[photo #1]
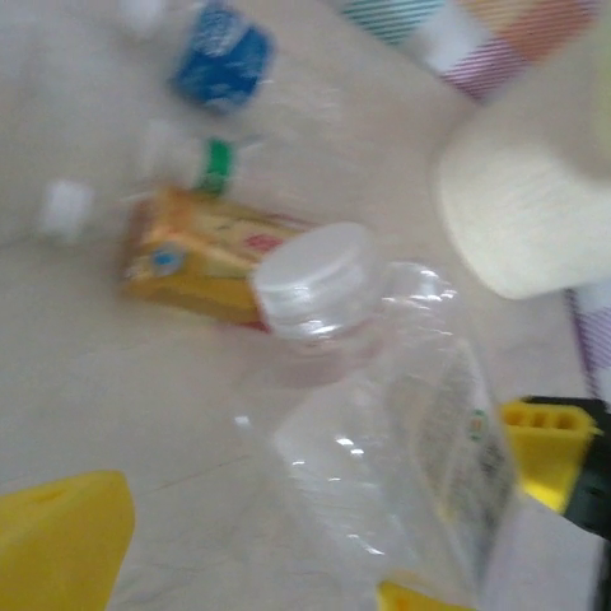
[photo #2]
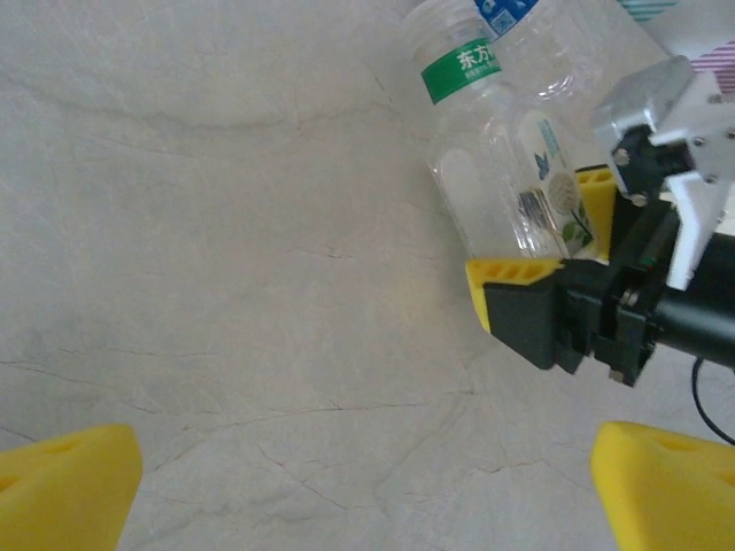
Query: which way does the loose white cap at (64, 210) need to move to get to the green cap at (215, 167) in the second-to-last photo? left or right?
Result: right
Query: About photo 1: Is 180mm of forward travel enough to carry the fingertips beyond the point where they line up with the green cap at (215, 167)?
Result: no
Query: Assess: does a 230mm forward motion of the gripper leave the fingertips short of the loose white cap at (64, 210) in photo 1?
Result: no
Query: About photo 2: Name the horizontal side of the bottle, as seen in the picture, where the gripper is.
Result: left
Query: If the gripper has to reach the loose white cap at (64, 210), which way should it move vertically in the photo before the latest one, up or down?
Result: up
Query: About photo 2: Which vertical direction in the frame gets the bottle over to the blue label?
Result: up
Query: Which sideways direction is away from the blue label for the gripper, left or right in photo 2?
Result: left
